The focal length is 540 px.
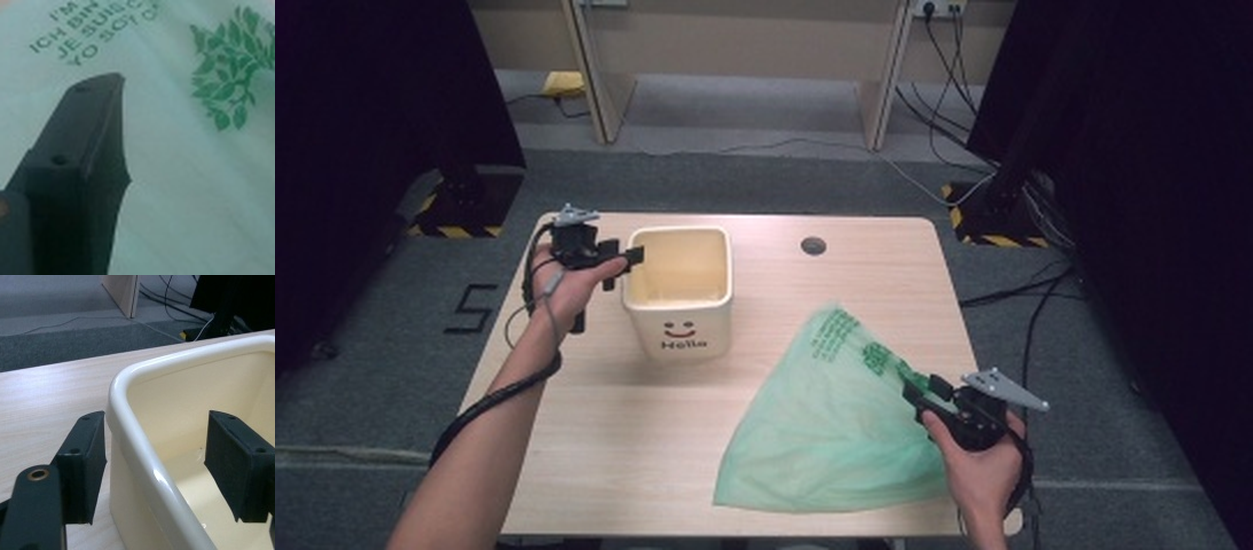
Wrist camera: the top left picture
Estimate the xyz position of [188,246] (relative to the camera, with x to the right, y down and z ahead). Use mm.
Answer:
(18, 36, 185)

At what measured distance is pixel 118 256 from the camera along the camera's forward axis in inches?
7.48

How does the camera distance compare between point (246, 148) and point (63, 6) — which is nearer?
point (246, 148)

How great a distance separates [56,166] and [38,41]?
7.90 inches

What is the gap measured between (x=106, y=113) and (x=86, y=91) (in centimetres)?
1.4

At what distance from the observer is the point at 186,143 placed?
0.683 feet

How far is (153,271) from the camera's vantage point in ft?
0.600

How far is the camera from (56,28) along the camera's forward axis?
269 millimetres

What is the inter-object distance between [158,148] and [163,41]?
2.25 inches

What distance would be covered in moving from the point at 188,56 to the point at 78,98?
0.463ft

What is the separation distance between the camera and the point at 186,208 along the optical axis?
0.635 feet

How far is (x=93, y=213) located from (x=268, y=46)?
0.494ft

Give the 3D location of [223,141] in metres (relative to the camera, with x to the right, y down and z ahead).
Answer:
(0.033, 0.001, 0.204)

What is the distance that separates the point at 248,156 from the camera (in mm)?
199

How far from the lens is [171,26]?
24.9 centimetres

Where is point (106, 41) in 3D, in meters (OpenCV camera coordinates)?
(-0.014, -0.045, 0.253)

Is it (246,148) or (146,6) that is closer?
(246,148)

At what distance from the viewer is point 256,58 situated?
0.216 meters

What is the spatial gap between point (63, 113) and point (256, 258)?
0.348ft

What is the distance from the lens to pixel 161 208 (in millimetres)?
196
